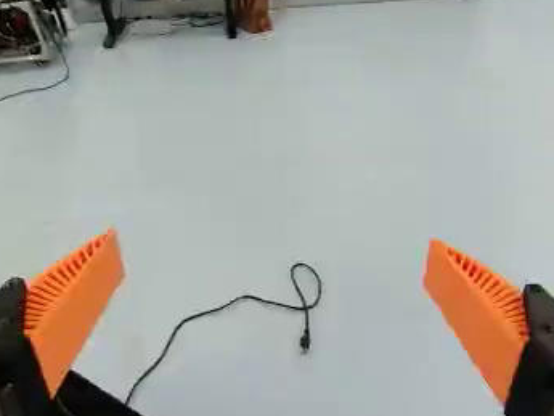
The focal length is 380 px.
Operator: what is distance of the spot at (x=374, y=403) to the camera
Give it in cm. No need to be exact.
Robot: approximately 103 centimeters
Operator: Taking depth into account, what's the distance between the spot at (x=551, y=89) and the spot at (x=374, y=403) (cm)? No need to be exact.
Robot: approximately 210 centimeters
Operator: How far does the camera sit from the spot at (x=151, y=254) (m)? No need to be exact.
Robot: approximately 1.36 meters
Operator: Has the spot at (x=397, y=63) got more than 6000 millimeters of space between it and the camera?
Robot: nope
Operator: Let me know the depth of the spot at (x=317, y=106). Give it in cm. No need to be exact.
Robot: approximately 204 centimeters
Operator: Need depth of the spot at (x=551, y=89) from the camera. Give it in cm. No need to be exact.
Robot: approximately 215 centimeters
